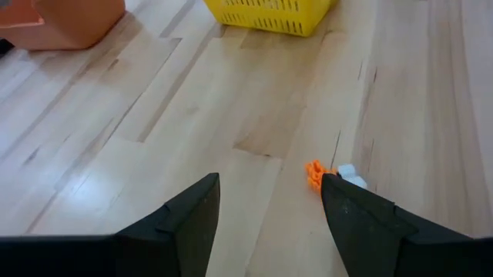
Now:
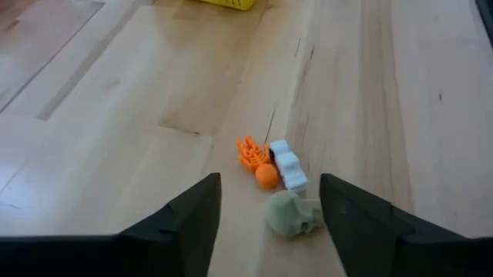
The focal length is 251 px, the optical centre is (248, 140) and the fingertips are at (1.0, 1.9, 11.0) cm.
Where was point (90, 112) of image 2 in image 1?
[176, 136]
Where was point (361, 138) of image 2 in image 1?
[431, 162]
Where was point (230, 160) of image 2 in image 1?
[300, 182]
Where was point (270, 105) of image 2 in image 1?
[335, 129]
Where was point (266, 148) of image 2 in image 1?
[334, 171]
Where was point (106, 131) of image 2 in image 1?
[189, 152]
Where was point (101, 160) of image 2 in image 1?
[186, 179]
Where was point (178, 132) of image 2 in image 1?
[250, 155]
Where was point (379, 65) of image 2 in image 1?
[450, 84]
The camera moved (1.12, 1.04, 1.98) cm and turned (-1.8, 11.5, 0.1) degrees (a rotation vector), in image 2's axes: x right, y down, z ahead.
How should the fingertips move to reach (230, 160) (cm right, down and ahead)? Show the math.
In image 1: (300, 182)
Lens distortion: small
With the camera's turn undone = (300, 182) rotated by (1.8, -11.5, -0.1) degrees = (249, 173)
Parallax in x = 249 - 230 = 19 px
Pixels from centre = 249 - 248 = 1 px
Depth = (focal length × move right - pixels from centre × move ahead) / parallax = (251 × 1.12 - 1 × 1.98) / 19 = (281.12 - 1.98) / 19 = 279.14 / 19 = 14.7 cm
Right of the camera = (x - centre x) × depth / focal length = (230 - 248) × 14.7 / 251 = -1.1 cm
Down from the camera = (y - centre y) × depth / focal length = (160 - 140) × 14.7 / 251 = 1.2 cm
From the fingertips = (right, down, depth) - fingertips = (-1.1, 1.2, 14.7) - (1.0, 1.9, 11.0) = (-2.1, -0.7, 3.7) cm
If I closed now, would that point be between the fingertips? no
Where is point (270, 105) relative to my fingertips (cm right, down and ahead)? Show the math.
In image 1: (335, 129)
Lens distortion: small
With the camera's turn undone = (335, 129) rotated by (1.8, -11.5, -0.1) degrees = (282, 122)
Parallax in y = 122 - 105 = 17 px
Pixels from centre = 122 - 140 = -18 px
Depth = (focal length × move down - pixels from centre × move ahead) / parallax = (251 × 1.04 - (-18) × 1.98) / 17 = (261.04 - (-35.64)) / 17 = 296.68 / 17 = 17.5 cm
Right of the camera = (x - centre x) × depth / focal length = (270 - 248) × 17.5 / 251 = 1.5 cm
Down from the camera = (y - centre y) × depth / focal length = (105 - 140) × 17.5 / 251 = -2.4 cm
From the fingertips = (right, down, depth) - fingertips = (1.5, -2.4, 17.5) - (1.0, 1.9, 11.0) = (0.5, -4.3, 6.5) cm
If I closed now, would that point be between the fingertips? no
